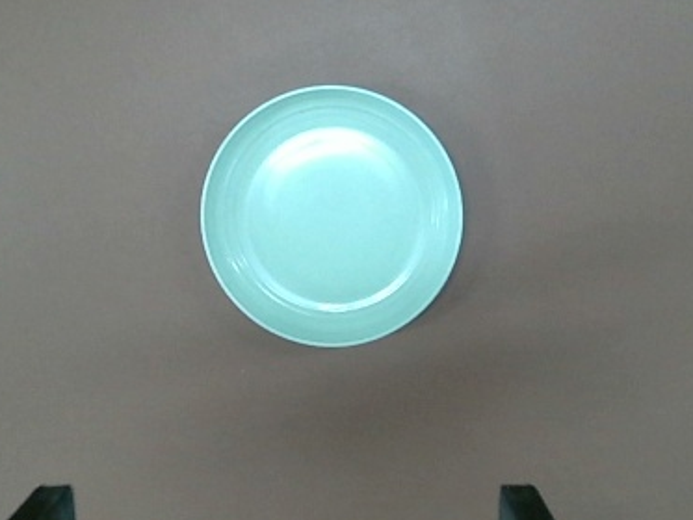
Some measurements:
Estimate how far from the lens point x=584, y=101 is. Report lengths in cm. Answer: 54.5
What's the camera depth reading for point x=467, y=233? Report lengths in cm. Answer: 56.3
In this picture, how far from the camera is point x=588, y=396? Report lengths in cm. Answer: 57.7
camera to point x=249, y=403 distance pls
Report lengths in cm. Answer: 59.1
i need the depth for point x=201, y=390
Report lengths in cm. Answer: 59.1
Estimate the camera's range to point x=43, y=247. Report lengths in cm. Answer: 58.0
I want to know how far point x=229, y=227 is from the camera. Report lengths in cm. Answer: 55.5
